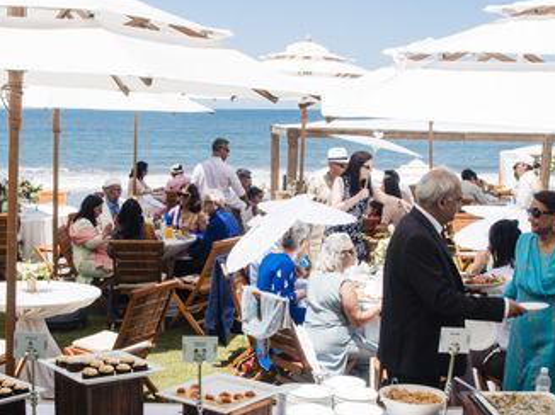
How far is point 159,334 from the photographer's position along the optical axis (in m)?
8.54

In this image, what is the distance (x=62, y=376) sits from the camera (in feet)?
11.5

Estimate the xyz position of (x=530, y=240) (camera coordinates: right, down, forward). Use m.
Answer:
(1.46, 0.20, 4.79)

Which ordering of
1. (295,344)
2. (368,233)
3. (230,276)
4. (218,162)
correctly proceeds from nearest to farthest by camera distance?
(295,344) < (230,276) < (368,233) < (218,162)

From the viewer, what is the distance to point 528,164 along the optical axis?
1487 centimetres

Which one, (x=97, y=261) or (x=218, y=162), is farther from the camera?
(x=218, y=162)

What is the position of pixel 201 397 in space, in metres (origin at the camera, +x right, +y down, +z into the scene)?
(-0.33, 0.82, 3.47)

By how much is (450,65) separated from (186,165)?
49.9m

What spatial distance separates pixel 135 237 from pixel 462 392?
5141mm

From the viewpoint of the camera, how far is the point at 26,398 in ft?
11.4

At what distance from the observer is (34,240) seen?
11.4 metres

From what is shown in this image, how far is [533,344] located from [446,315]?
1172mm

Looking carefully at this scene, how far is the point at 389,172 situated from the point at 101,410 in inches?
299

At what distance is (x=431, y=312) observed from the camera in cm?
398

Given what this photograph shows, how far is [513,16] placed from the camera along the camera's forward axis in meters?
4.46

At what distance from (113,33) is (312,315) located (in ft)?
9.03

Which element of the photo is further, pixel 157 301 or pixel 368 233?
pixel 368 233

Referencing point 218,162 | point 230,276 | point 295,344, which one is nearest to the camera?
point 295,344

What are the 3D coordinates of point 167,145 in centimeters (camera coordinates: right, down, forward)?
(-875, -491, 6481)

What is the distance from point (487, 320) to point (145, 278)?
5037 mm

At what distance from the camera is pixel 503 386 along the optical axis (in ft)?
17.5

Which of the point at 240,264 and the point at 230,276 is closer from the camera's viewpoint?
the point at 240,264

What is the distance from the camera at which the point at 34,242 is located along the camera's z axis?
37.5ft
